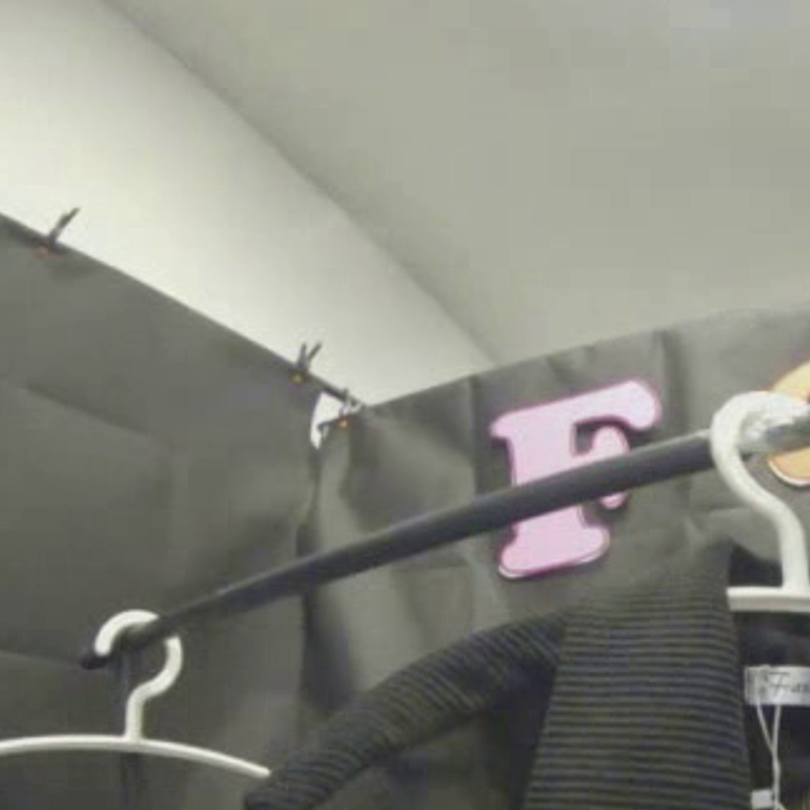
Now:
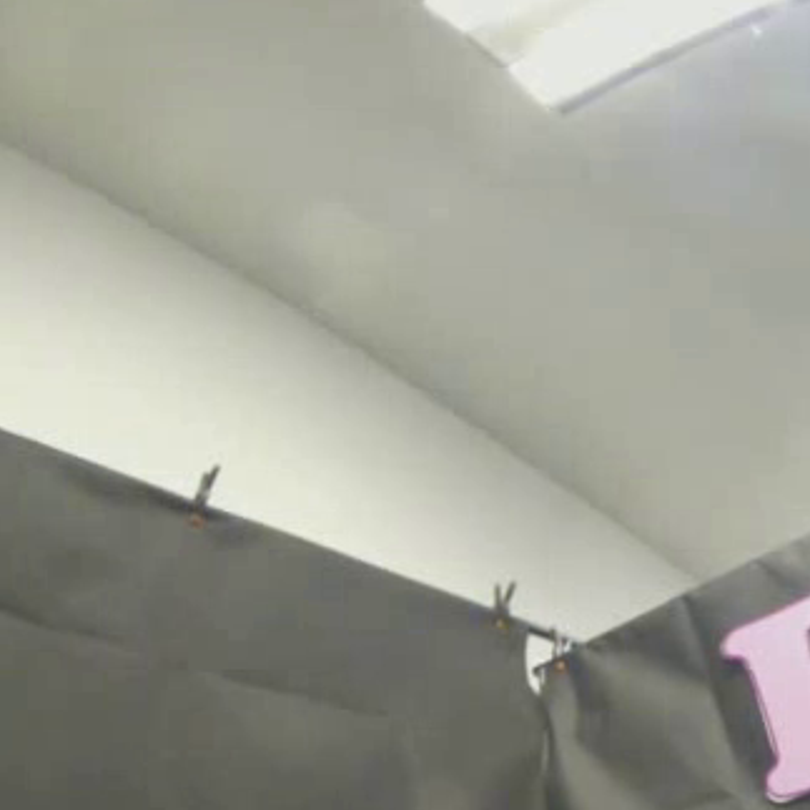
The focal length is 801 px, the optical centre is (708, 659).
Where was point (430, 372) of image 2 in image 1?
[312, 141]
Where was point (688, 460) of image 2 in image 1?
[533, 265]
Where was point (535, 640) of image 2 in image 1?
[326, 398]
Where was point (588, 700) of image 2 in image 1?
[359, 458]
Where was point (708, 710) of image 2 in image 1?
[465, 483]
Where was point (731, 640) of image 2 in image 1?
[501, 422]
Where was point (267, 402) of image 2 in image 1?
[148, 149]
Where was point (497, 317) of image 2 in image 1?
[393, 100]
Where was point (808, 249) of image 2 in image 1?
[714, 95]
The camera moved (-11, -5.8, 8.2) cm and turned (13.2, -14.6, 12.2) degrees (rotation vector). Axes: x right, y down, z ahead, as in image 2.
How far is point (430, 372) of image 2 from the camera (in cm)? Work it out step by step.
Match in image 1: (312, 141)
Lens distortion: too large to triangulate
Depth ≈ 212.8 cm
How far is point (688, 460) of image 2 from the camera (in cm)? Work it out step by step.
Match in image 1: (533, 265)
Lens distortion: too large to triangulate
Depth ≈ 251.5 cm
